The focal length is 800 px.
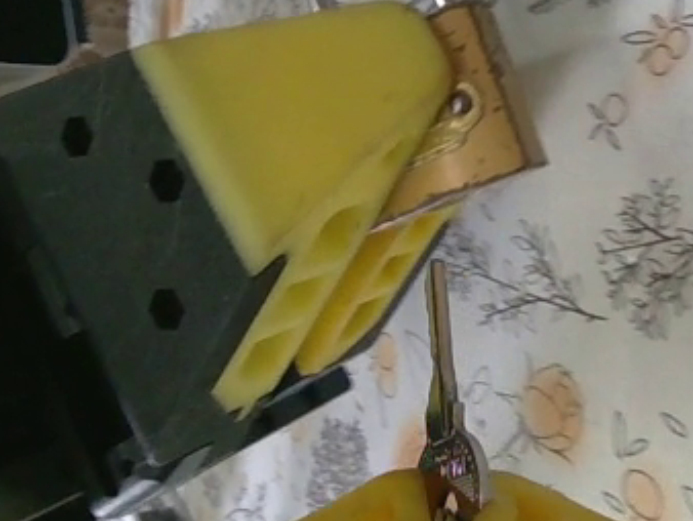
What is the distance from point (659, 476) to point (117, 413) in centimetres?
8.7

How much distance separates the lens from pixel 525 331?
15.8cm

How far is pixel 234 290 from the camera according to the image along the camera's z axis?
0.106 metres

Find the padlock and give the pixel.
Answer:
(486, 122)

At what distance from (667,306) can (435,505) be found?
0.195 ft

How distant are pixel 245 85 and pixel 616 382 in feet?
0.258

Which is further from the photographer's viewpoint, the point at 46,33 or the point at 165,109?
the point at 46,33

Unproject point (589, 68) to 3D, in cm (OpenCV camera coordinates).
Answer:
(4.3, -3.4, 13.7)

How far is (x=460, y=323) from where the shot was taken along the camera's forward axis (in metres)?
0.182

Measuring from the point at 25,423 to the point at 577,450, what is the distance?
0.309 feet

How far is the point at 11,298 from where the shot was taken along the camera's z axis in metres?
0.136

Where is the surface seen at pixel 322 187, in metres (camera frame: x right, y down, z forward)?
(-0.003, -0.009, 0.104)

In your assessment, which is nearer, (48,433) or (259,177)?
(259,177)

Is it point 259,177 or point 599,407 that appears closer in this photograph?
point 259,177

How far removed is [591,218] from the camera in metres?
0.138

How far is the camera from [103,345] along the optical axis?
0.120m

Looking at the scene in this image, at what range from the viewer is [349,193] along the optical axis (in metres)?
0.108

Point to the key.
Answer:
(439, 362)

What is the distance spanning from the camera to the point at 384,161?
0.109 meters
